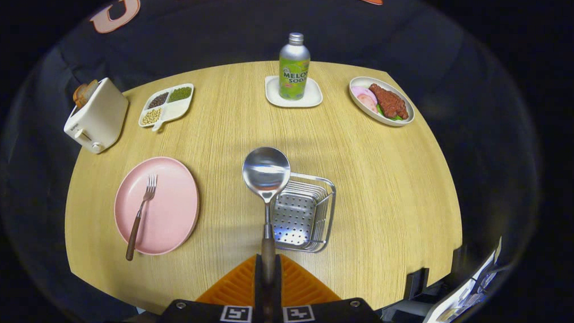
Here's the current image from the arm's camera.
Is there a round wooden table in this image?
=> yes
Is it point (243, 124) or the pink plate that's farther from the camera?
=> point (243, 124)
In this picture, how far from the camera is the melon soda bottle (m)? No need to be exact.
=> 0.32 m
